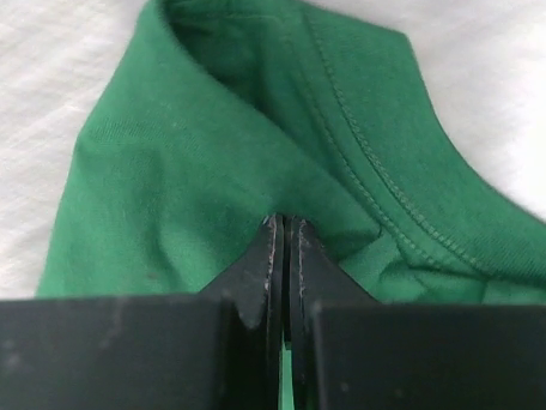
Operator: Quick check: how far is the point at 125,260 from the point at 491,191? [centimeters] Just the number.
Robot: 12.6
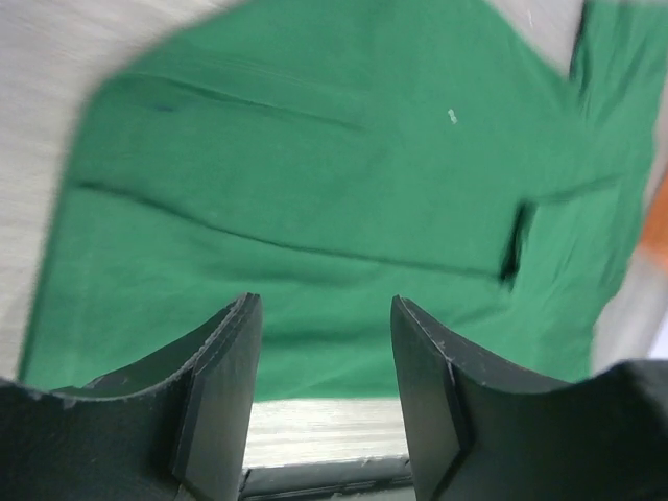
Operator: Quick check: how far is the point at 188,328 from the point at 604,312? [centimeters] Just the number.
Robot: 57.5
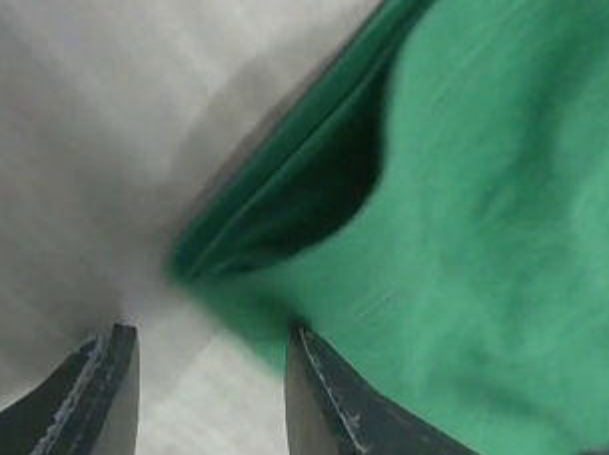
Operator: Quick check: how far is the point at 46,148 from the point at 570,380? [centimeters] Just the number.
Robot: 20.5
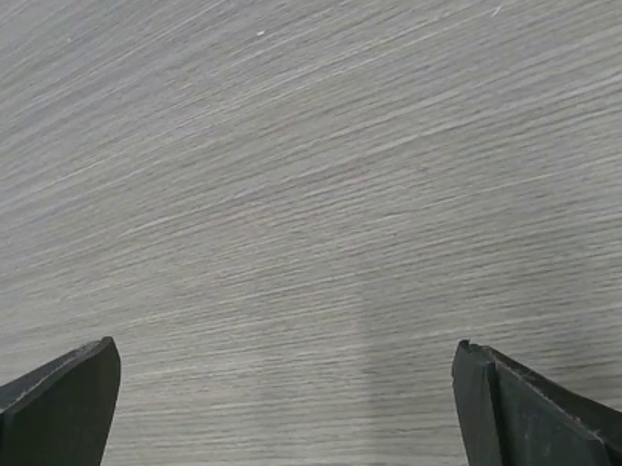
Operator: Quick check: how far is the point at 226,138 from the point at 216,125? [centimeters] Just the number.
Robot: 1.1
